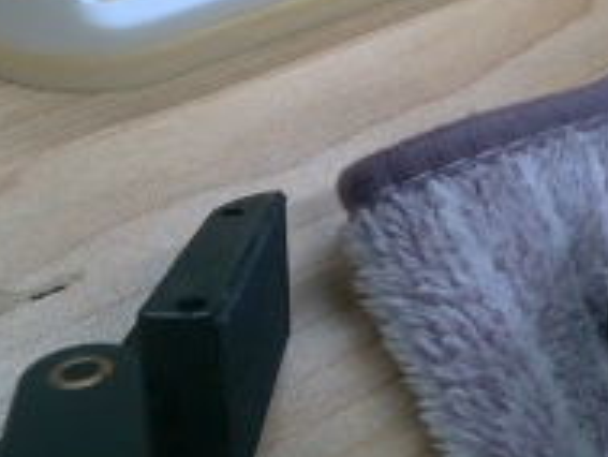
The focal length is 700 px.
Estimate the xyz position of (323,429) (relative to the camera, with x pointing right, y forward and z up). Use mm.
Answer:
(3, 102, -29)

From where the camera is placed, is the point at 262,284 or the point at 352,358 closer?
the point at 262,284

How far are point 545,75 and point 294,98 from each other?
0.053 meters

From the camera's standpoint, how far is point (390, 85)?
0.446ft

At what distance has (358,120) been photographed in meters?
0.131

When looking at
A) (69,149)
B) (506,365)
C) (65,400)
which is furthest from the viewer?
(69,149)

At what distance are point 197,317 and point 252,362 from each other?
1.2cm

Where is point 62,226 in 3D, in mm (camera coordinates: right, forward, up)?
(-38, 116, 0)

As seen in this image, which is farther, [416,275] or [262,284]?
[416,275]

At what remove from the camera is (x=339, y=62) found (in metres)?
0.138

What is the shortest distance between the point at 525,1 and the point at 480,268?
79 mm

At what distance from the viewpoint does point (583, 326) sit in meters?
0.092

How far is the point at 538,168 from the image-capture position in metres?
0.109

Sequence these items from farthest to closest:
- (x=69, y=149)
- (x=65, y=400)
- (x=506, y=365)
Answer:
(x=69, y=149), (x=506, y=365), (x=65, y=400)

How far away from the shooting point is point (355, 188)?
106mm

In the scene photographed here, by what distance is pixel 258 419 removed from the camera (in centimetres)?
8.0

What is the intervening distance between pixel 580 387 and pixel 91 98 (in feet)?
0.311

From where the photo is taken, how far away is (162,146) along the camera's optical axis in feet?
0.410

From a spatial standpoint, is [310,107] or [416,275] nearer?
[416,275]

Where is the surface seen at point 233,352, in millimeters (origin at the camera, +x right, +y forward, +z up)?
(-7, 72, -12)

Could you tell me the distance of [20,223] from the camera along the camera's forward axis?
0.115 metres
